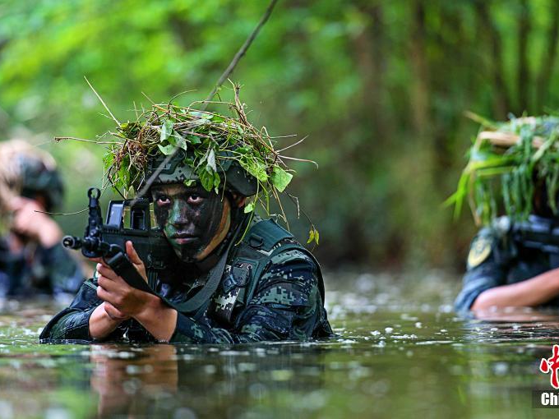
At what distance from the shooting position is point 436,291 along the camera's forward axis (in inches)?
890

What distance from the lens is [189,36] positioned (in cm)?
4196

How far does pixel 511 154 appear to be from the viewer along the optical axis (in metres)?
16.0

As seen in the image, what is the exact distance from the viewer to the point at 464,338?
1135 cm

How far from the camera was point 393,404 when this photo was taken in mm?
7044

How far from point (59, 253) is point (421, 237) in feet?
38.2

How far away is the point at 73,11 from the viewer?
103 feet

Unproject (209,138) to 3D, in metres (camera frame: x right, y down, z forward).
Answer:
(-0.35, -0.36, 10.79)

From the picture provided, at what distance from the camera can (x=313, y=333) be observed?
11210mm

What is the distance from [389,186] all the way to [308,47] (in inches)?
145

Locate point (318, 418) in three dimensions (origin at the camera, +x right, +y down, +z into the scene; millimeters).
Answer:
(120, 641, 6569)

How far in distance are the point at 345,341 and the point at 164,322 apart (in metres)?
1.41

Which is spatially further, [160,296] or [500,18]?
[500,18]

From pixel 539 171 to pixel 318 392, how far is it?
8.29 meters

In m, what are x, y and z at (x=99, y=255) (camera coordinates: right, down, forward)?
(-0.78, 0.20, 9.33)

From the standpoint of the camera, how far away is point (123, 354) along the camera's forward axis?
9.76 meters

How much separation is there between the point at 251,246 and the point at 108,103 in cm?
3182

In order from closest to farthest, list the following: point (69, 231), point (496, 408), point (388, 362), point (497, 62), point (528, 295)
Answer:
point (496, 408)
point (388, 362)
point (528, 295)
point (497, 62)
point (69, 231)

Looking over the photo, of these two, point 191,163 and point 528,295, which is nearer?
point 191,163

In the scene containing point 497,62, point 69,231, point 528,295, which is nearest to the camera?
point 528,295

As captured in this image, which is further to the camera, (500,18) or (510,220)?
(500,18)

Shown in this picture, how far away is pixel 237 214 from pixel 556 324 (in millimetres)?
2639

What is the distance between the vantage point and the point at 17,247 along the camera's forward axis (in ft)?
75.2
